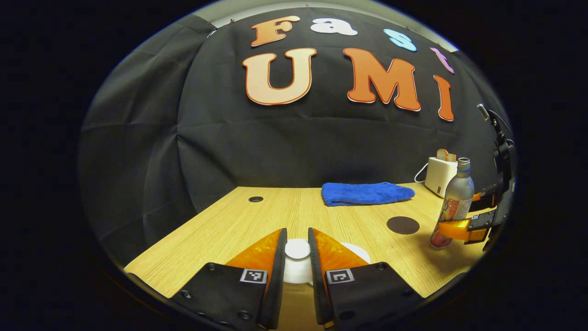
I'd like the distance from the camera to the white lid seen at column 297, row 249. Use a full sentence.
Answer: Relative to the camera, the white lid seen at column 297, row 249 sits at a depth of 103 mm.
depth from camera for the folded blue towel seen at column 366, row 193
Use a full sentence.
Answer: The camera depth at the folded blue towel seen at column 366, row 193 is 461 mm.
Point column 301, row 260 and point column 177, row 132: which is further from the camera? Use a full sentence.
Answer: Of point column 301, row 260 and point column 177, row 132, the more remote from the camera is point column 177, row 132.
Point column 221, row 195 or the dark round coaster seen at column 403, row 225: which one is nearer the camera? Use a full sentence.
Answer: Of point column 221, row 195 and the dark round coaster seen at column 403, row 225, the one in front from the camera's view is the dark round coaster seen at column 403, row 225.
